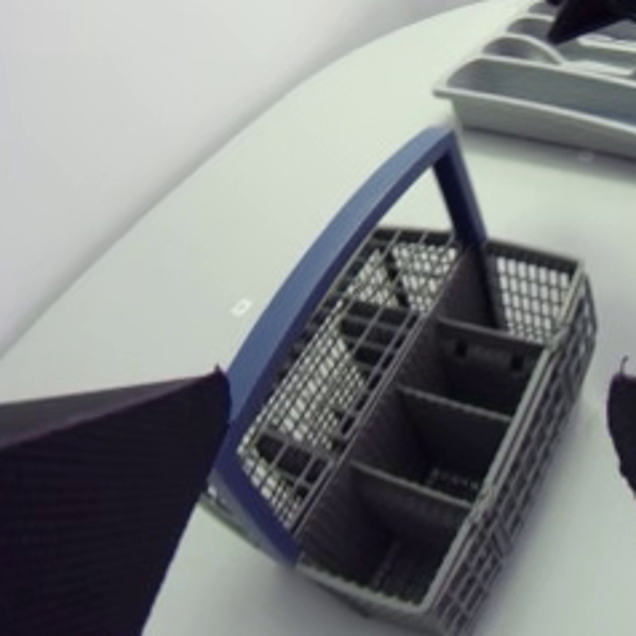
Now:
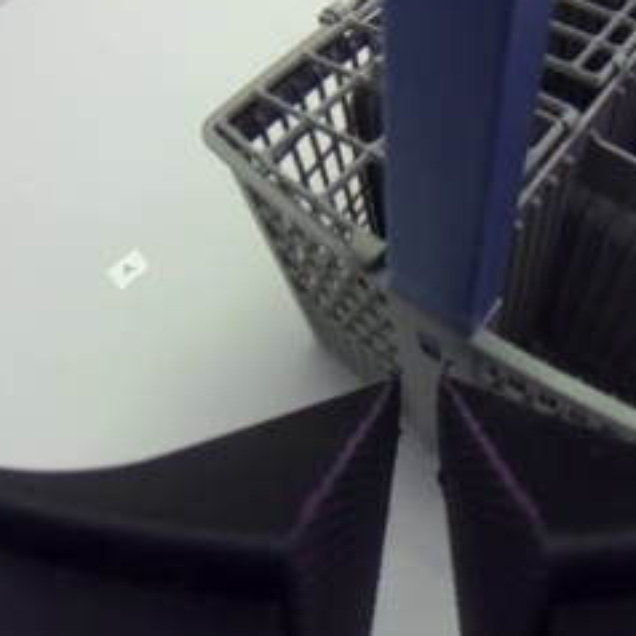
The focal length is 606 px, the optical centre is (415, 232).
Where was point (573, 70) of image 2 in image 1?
[336, 434]
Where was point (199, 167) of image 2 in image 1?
hidden
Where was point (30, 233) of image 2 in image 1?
hidden
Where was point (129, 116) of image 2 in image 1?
hidden
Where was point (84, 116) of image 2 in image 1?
hidden
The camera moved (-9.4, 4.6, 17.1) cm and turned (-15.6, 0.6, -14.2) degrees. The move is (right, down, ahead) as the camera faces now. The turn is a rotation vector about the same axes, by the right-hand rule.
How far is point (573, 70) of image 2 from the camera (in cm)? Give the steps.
In image 1: (336, 434)
Lens distortion: too large to triangulate
Depth by eye ≈ 13.9 cm
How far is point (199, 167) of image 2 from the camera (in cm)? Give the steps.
In image 1: hidden, so can't triangulate
Depth by eye ≈ 29.3 cm
